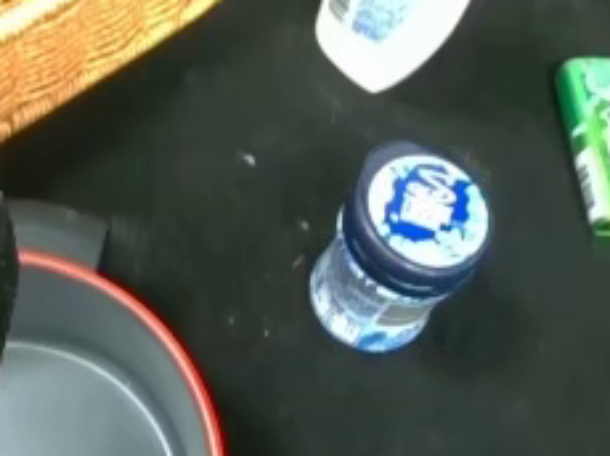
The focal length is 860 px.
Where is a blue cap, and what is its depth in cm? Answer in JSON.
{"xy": [417, 213], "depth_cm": 27.4}
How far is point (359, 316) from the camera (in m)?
0.313
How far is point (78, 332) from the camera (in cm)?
30.6
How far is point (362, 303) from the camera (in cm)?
30.3
